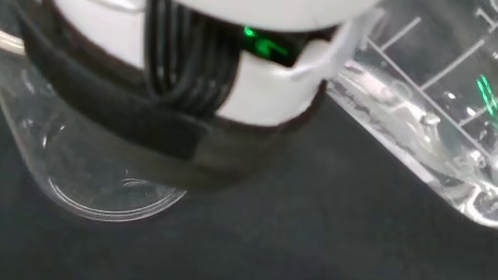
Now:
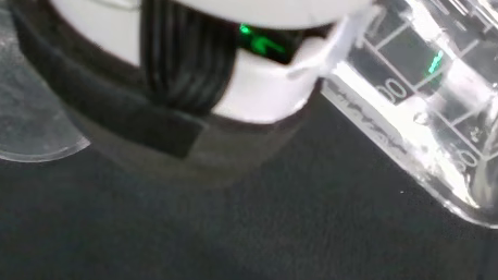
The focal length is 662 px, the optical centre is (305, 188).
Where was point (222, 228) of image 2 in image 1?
[324, 246]
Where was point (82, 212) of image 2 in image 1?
[186, 255]
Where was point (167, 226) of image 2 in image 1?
[269, 253]
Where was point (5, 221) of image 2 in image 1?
[120, 274]
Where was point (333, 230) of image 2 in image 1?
[443, 228]
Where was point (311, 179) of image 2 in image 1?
[409, 181]
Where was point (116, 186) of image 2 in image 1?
[215, 225]
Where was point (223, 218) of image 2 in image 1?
[323, 236]
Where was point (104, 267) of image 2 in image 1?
out of view
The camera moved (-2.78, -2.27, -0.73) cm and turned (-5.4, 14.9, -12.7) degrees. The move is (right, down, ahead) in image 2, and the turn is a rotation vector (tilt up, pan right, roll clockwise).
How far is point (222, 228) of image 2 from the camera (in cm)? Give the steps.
Same point in image 1: (324, 246)
Lens distortion: small
Without the rotation = (324, 246) rotated by (5.4, -14.9, 12.7) degrees = (144, 168)
Parallax in x = 144 − 222 = -78 px
Pixels from centre = 144 − 305 = -161 px
Depth = (focal length × move right − pixels from centre × move ahead) / parallax = (662 × (-2.78) − (-161) × (-0.73)) / (-78) = (-1840.36 − 117.53) / (-78) = -1957.89 / (-78) = 25.1 cm
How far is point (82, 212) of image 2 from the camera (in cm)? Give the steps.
Same point in image 1: (186, 255)
Lens distortion: small
Without the rotation = (186, 255) rotated by (5.4, -14.9, 12.7) degrees = (-9, 145)
Parallax in x = -9 − 82 = -91 px
Pixels from centre = -9 − 305 = -314 px
Depth = (focal length × move right − pixels from centre × move ahead) / parallax = (662 × (-2.78) − (-314) × (-0.73)) / (-91) = (-1840.36 − 229.22) / (-91) = -2069.58 / (-91) = 22.7 cm
